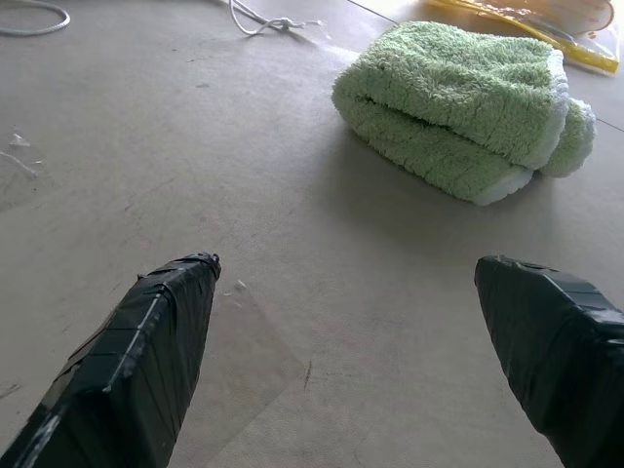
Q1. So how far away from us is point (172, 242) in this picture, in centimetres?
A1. The depth is 16.9 cm.

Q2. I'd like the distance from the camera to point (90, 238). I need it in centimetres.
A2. I'd estimate 16.5 cm.

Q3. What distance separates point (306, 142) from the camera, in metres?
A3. Maybe 0.225 m.

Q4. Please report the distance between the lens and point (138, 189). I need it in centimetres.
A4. Around 18.7 cm.

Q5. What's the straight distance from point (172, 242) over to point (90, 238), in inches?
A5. approx 1.4 in

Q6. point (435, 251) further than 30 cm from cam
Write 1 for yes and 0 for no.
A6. 0

